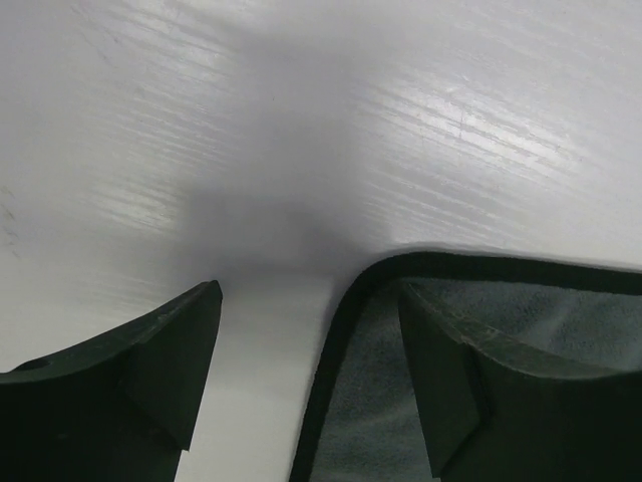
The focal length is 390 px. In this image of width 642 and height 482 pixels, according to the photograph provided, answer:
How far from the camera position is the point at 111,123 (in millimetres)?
125

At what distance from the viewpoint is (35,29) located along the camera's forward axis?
11.3 centimetres

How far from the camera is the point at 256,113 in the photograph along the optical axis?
0.13 metres

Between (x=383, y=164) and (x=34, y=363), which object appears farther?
(x=383, y=164)

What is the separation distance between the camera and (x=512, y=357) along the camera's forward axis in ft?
0.25

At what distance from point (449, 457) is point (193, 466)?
146 millimetres

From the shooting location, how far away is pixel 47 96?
12.0 cm

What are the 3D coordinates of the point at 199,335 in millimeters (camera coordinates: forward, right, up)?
(126, -40, -29)

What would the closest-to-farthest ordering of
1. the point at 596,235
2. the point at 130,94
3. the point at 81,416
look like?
the point at 81,416 → the point at 130,94 → the point at 596,235

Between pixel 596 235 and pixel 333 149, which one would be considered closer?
pixel 333 149

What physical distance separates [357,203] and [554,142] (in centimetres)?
7.5

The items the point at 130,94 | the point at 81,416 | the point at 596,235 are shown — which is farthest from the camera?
the point at 596,235

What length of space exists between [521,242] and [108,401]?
0.15 metres

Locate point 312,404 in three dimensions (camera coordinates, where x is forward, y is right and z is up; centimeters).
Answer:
(18.0, -0.5, -7.3)

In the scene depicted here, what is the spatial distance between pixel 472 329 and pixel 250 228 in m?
0.09

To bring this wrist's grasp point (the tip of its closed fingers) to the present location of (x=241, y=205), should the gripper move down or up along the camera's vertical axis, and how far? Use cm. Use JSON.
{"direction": "up", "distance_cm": 3.1}

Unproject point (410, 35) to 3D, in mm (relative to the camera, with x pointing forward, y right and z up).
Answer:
(123, 28, 67)

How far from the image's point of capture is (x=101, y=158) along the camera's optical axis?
0.423ft

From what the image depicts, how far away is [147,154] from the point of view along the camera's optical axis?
130mm

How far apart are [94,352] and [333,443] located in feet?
0.47

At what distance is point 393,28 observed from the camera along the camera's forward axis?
0.400ft

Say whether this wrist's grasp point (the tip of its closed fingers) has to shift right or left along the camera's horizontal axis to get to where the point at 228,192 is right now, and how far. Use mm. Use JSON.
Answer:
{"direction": "left", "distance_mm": 28}

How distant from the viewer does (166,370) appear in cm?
10.1

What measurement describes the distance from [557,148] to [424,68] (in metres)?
0.06

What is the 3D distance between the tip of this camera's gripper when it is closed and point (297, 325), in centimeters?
2.2

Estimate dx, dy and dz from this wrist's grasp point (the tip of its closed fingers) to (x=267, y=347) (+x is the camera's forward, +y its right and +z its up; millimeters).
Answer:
(17, -18, -27)
